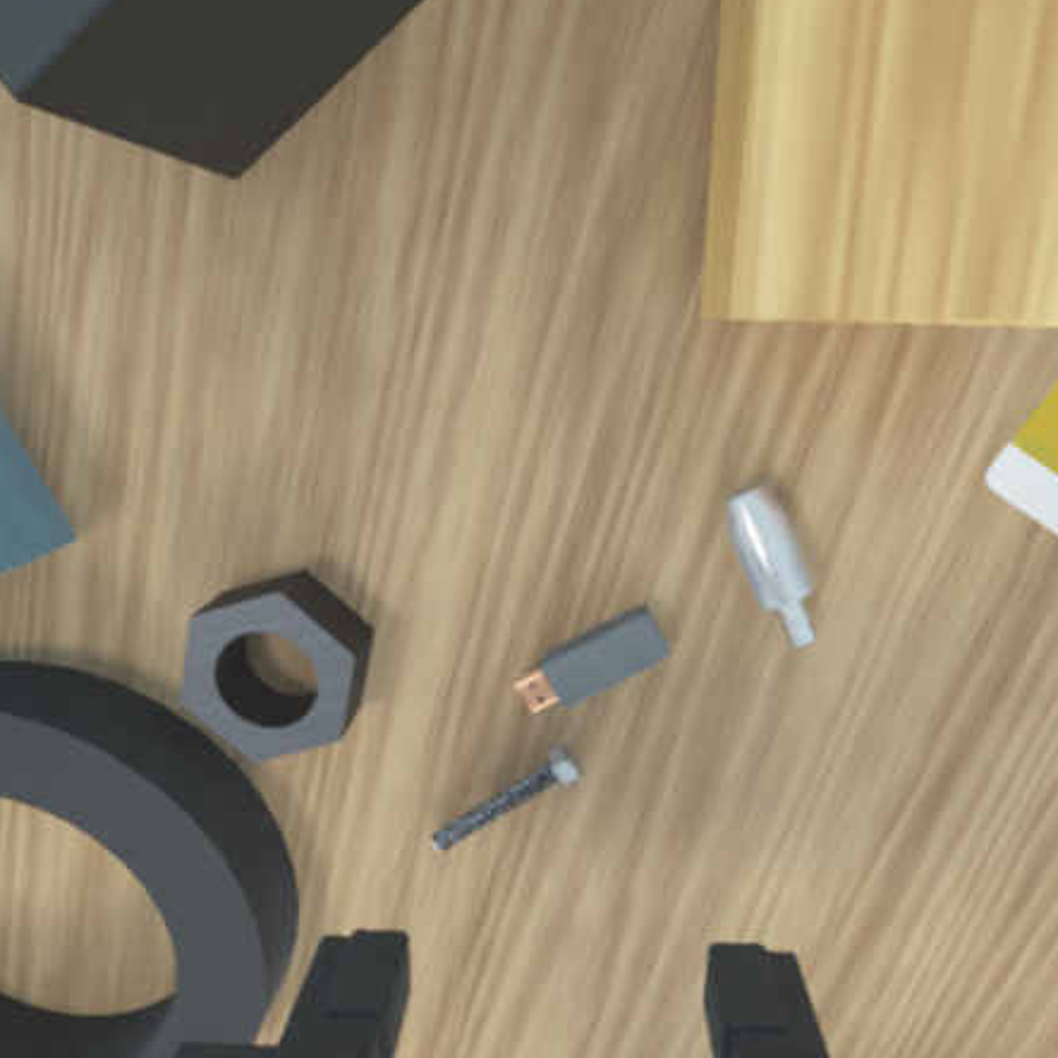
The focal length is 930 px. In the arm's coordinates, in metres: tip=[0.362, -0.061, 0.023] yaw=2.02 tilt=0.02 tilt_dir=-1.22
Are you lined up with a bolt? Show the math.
Bolt: at (506, 800)
Spot straight below the gripper: (568, 804)
Gap right in the image ≈ -0.013 m
Gap up in the image ≈ 0.004 m
Image right, in the arm's axes = (cos(yaw), sin(yaw)) = (cos(2.02), sin(2.02)) = (-0.434, 0.901)
Image up, in the arm's axes = (-sin(yaw), cos(yaw)) = (-0.901, -0.434)
Move = gap right × image right + gap up × image up = -0.013 × (-0.434, 0.901) + 0.004 × (-0.901, -0.434) = (0.002, -0.013) m
Target = tip + move = (0.362, -0.061) + (0.002, -0.013) = (0.364, -0.074) m
Distance to move = √(0.002² + (-0.013)²) = 0.013 m
Lined up (within 0.02 m)? 0.013 < 0.02, so yes
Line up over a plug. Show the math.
Plug: at (594, 661)
Spot straight below the gripper: (568, 804)
Gap right in the image ≈ 0.005 m
Gap up in the image ≈ 0.038 m
Image right, in the arm's axes = (cos(yaw), sin(yaw)) = (cos(2.02), sin(2.02)) = (-0.434, 0.901)
Image up, in the arm's axes = (-sin(yaw), cos(yaw)) = (-0.901, -0.434)
Move = gap right × image right + gap up × image up = 0.005 × (-0.434, 0.901) + 0.038 × (-0.901, -0.434) = (-0.036, -0.012) m
Target = tip + move = (0.362, -0.061) + (-0.036, -0.012) = (0.326, -0.073) m
Distance to move = √((-0.036)² + (-0.012)²) = 0.038 m
Lined up before the move (within 0.02 m)? 0.038 ≥ 0.02, so no
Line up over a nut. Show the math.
Nut: at (247, 695)
Spot straight below the gripper: (568, 804)
Gap right in the image ≈ -0.066 m
Gap up in the image ≈ 0.027 m
Image right, in the arm's axes = (cos(yaw), sin(yaw)) = (cos(2.02), sin(2.02)) = (-0.434, 0.901)
Image up, in the arm's axes = (-sin(yaw), cos(yaw)) = (-0.901, -0.434)
Move = gap right × image right + gap up × image up = -0.066 × (-0.434, 0.901) + 0.027 × (-0.901, -0.434) = (0.004, -0.071) m
Target = tip + move = (0.362, -0.061) + (0.004, -0.071) = (0.366, -0.132) m
Distance to move = √(0.004² + (-0.071)²) = 0.071 m
Lined up before the move (within 0.02 m)? 0.071 ≥ 0.02, so no
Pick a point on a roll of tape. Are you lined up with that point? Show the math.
Roll of tape: at (171, 843)
Spot straight below the gripper: (568, 804)
Gap right in the image ≈ -0.078 m
Gap up in the image ≈ 0.001 m
Image right, in the arm's axes = (cos(yaw), sin(yaw)) = (cos(2.02), sin(2.02)) = (-0.434, 0.901)
Image up, in the arm's axes = (-sin(yaw), cos(yaw)) = (-0.901, -0.434)
Move = gap right × image right + gap up × image up = -0.078 × (-0.434, 0.901) + 0.001 × (-0.901, -0.434) = (0.033, -0.071) m
Target = tip + move = (0.362, -0.061) + (0.033, -0.071) = (0.395, -0.132) m
Distance to move = √(0.033² + (-0.071)²) = 0.078 m
Lined up (within 0.02 m)? 0.078 ≥ 0.02, so no
